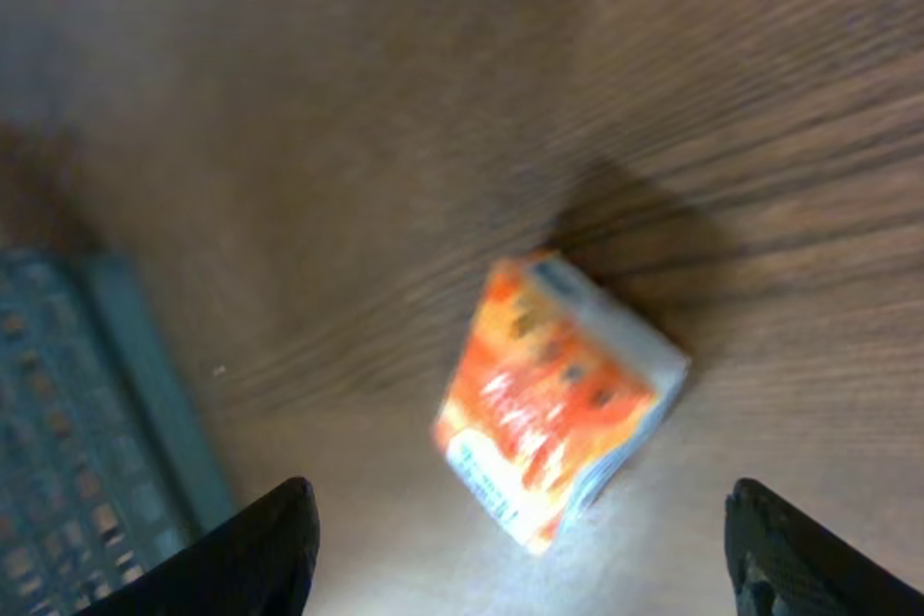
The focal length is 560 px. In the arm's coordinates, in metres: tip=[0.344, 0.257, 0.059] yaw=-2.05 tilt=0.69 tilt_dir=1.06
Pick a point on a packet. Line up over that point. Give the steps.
Packet: pixel (570, 373)
Where the gripper would land: (628, 409)
Offset right in the image ≈ -0.014 m
Offset up in the image ≈ 0.005 m
Image right, in the arm's axes = (cos(yaw), sin(yaw)) = (cos(-2.05), sin(-2.05)) = (-0.461, -0.887)
Image up, in the arm's axes = (-sin(yaw), cos(yaw)) = (0.887, -0.461)
Move = offset right × image right + offset up × image up = -0.014 × (-0.461, -0.887) + 0.005 × (0.887, -0.461) = (0.011, 0.010) m
New position = tip + move = (0.344, 0.257) + (0.011, 0.010) = (0.355, 0.267) m
Length of the move = √(0.011² + 0.010²) = 0.015 m
Lined up before the move (within 0.02 m)? 0.015 < 0.02, so yes
